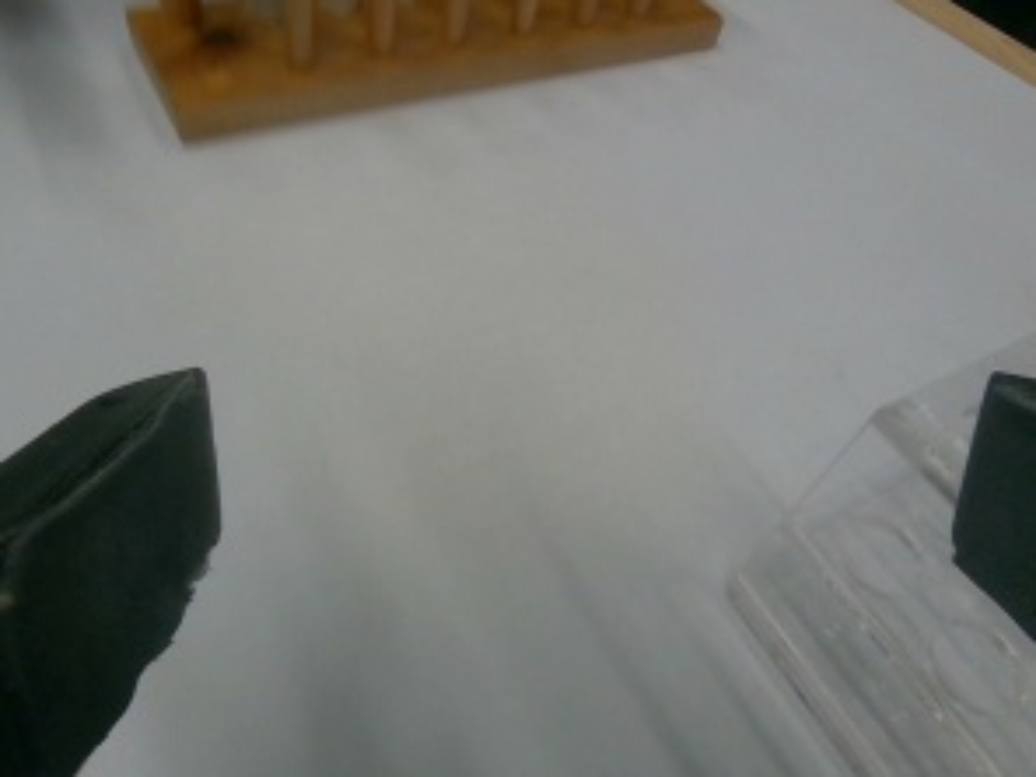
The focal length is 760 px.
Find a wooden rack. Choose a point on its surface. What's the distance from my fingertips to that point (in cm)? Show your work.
Where the fingertips would meet: at (566, 401), depth ≈ 11.2 cm
Wooden rack: at (547, 15), depth ≈ 31.5 cm
Forward = object depth − fingertip depth = 31.5 − 11.2 = 20.3 cm
Right of the fingertips ≈ 0.8 cm
Down from the fingertips ≈ -14.8 cm
Straight-line distance = √(forward² + right² + down²) = √(20.3² + 0.8² + (-14.8)²) = 25.1 cm
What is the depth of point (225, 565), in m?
0.163
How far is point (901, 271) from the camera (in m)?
0.264
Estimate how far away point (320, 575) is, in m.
0.164
